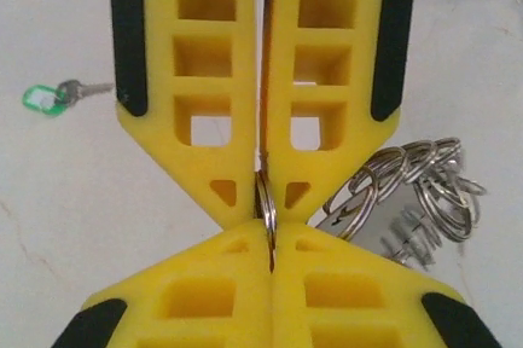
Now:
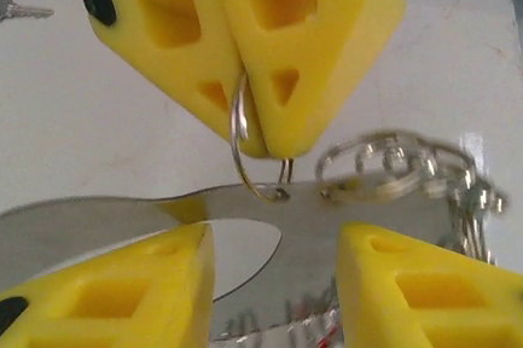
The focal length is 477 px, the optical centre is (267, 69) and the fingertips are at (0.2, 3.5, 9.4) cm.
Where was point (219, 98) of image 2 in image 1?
[228, 194]
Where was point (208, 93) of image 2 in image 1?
[219, 189]
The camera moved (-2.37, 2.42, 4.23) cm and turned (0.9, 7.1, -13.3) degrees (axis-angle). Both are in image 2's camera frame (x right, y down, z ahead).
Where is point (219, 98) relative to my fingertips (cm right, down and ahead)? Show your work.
Match in image 1: (228, 194)
Lens distortion: small
Without the rotation = (228, 194) rotated by (-0.9, -7.1, 13.3) degrees = (138, 185)
Shift in y = 185 − 98 = 87 px
Pixels from centre = 185 − 69 = 116 px
Depth = (focal length × move down − pixels from centre × move ahead) ÷ shift = (477 × 2.42 − 116 × 4.23) ÷ 87 = (1154.34 − 490.68) ÷ 87 = 663.66 ÷ 87 = 7.6 cm
Right of the camera = (x − centre x) × depth ÷ focal length = (219 − 267) × 7.6 ÷ 477 = -0.8 cm
Down from the camera = (y − centre y) × depth ÷ focal length = (98 − 69) × 7.6 ÷ 477 = 0.5 cm
From the fingertips = (right, down, depth) − fingertips = (-0.8, 0.5, 7.6) − (0.2, 3.5, 9.4) = (-1.0, -3.0, -1.8) cm
Is that point where the fingertips would close? no
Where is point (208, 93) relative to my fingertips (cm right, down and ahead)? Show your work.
Match in image 1: (219, 189)
Lens distortion: small
Without the rotation = (219, 189) rotated by (-0.9, -7.1, 13.3) degrees = (130, 178)
Shift in y = 178 − 93 = 85 px
Pixels from centre = 178 − 69 = 109 px
Depth = (focal length × move down − pixels from centre × move ahead) ÷ shift = (477 × 2.42 − 109 × 4.23) ÷ 85 = (1154.34 − 461.07) ÷ 85 = 693.27 ÷ 85 = 8.2 cm
Right of the camera = (x − centre x) × depth ÷ focal length = (208 − 267) × 8.2 ÷ 477 = -1.0 cm
Down from the camera = (y − centre y) × depth ÷ focal length = (93 − 69) × 8.2 ÷ 477 = 0.4 cm
From the fingertips = (right, down, depth) − fingertips = (-1.0, 0.4, 8.2) − (0.2, 3.5, 9.4) = (-1.2, -3.1, -1.2) cm
Is that point where the fingertips would close? no
